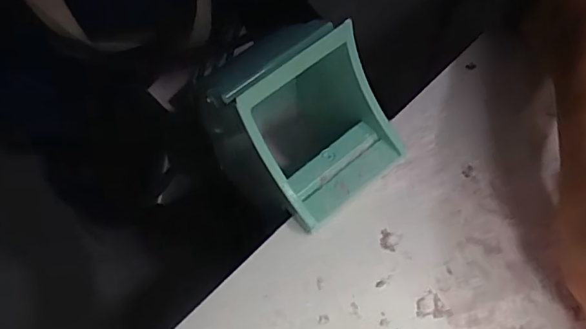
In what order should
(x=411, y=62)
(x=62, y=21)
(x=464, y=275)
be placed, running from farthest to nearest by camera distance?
(x=411, y=62), (x=464, y=275), (x=62, y=21)

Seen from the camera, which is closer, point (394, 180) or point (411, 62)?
point (394, 180)

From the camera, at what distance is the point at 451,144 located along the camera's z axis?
31.1 cm

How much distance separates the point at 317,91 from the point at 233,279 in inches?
6.31

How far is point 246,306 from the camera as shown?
10.73 inches

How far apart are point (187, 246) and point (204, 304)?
15.2cm

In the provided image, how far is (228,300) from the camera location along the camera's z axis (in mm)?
274

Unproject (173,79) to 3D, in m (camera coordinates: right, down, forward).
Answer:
(-0.095, -0.068, 0.402)

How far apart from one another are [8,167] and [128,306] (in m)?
0.14

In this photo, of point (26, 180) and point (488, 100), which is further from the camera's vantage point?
point (26, 180)

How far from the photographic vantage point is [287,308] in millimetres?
271

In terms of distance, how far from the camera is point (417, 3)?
1.220ft

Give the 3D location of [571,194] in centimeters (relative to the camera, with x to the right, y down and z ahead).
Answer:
(12.4, 1.3, 22.5)

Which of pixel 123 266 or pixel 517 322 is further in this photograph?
pixel 123 266

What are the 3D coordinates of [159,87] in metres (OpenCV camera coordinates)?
(-0.106, -0.061, 0.401)

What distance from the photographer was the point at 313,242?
0.28 meters

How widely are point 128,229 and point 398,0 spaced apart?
0.28 metres

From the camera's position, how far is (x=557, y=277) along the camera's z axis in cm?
27.4

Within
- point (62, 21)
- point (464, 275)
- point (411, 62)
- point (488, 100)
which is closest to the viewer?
point (62, 21)

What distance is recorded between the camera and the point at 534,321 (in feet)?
0.87

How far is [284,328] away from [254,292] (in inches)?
0.98

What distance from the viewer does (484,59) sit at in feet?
1.10

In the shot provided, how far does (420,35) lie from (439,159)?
11.4 cm
